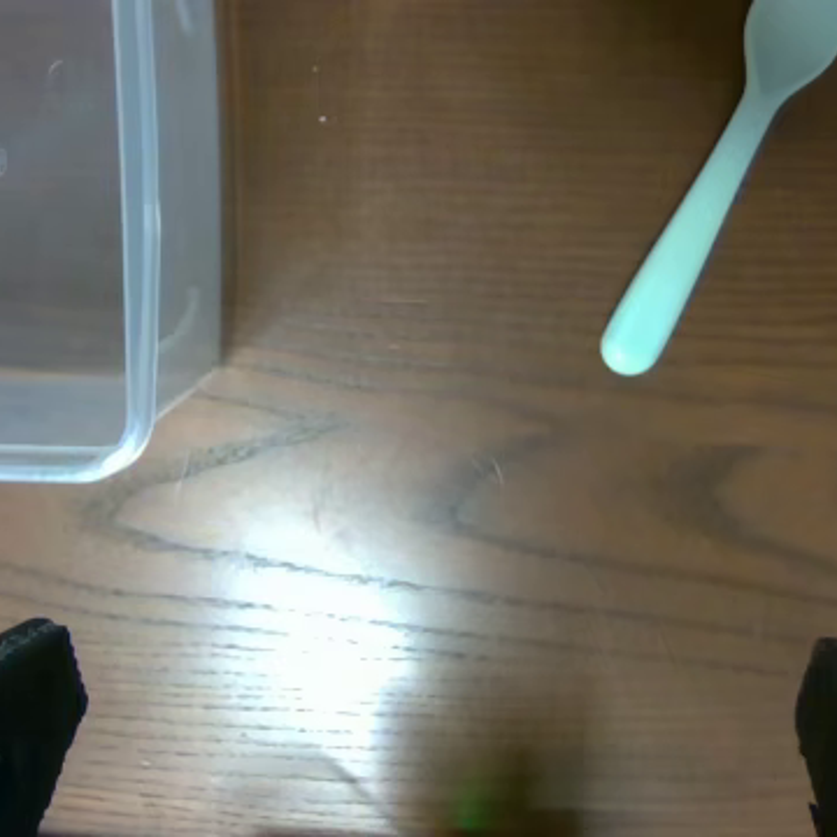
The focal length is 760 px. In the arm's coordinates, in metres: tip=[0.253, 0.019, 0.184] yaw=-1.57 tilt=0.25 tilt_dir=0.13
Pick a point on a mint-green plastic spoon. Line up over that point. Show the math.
Mint-green plastic spoon: pixel (810, 38)
Spot straight below the gripper: (448, 417)
Error right in the image ≈ 0.119 m
Error up in the image ≈ 0.132 m
Image right, in the arm's axes = (cos(yaw), sin(yaw)) = (cos(-1.57), sin(-1.57)) = (0.001, -1.000)
Image up, in the arm's axes = (-sin(yaw), cos(yaw)) = (1.000, 0.001)
Move = error right × image right + error up × image up = 0.119 × (0.001, -1.000) + 0.132 × (1.000, 0.001) = (0.132, -0.119) m
Goal = tip + move = (0.253, 0.019) + (0.132, -0.119) = (0.385, -0.100) m
Distance to move = √(0.132² + (-0.119)²) = 0.178 m
Lined up before moving (within 0.02 m)? 0.178 ≥ 0.02, so no
